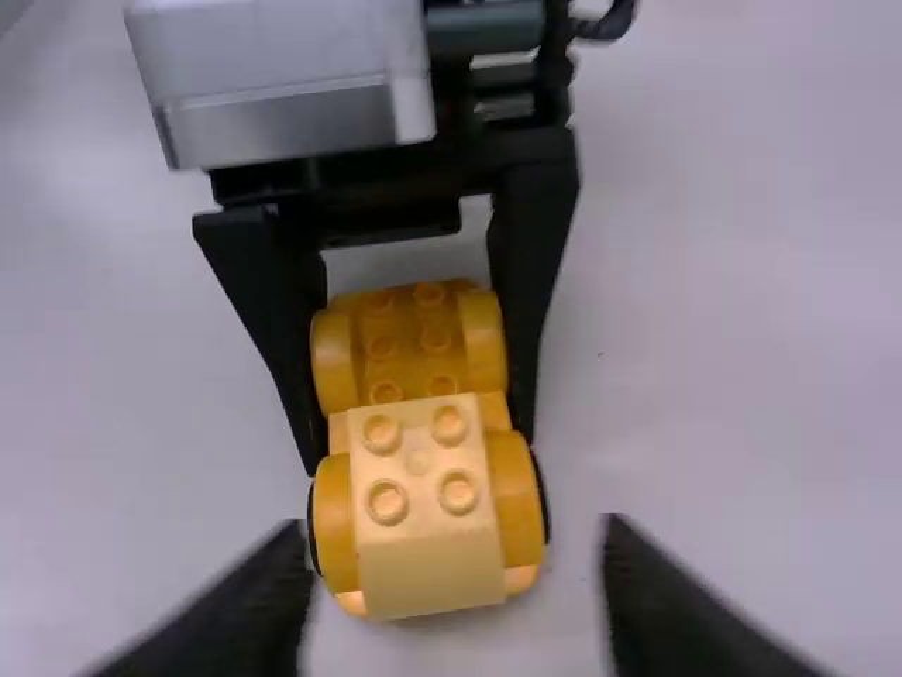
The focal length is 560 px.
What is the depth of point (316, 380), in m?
0.15
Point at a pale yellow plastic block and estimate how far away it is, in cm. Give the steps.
Pixel: (430, 556)
Opposite edges: (406, 402), (438, 611)
Size in the image = √((438 − 406)² + (611 − 402)²) = 211 px
True size ≈ 4.9 cm
Depth = focal length × true size / size in the image = 560 × 4.9 / 211 = 13.0 cm
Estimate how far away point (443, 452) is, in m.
0.13
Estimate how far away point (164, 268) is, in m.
0.23
